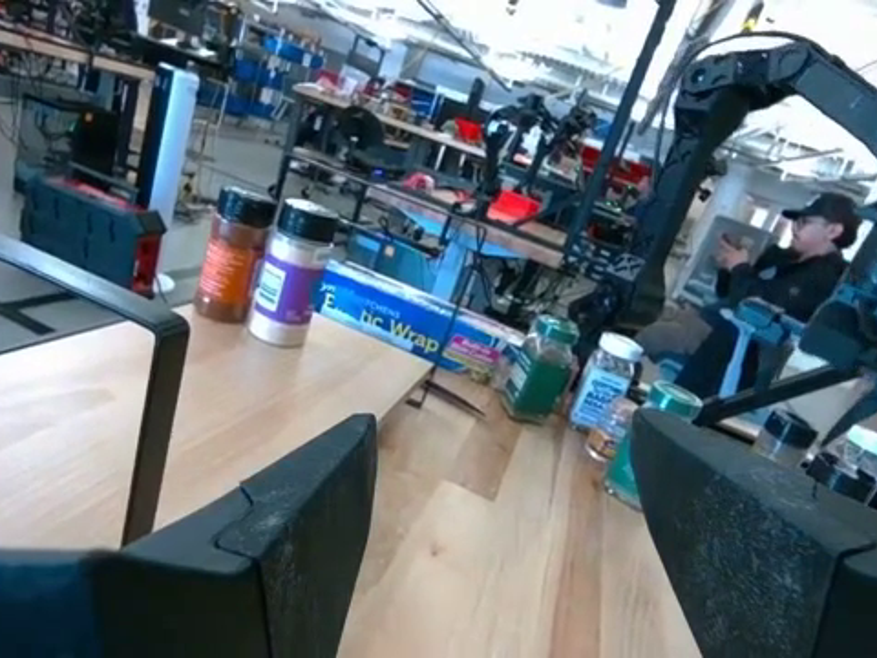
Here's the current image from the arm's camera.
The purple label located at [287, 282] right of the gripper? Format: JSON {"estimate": false}
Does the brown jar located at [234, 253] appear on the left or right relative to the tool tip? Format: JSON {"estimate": "left"}
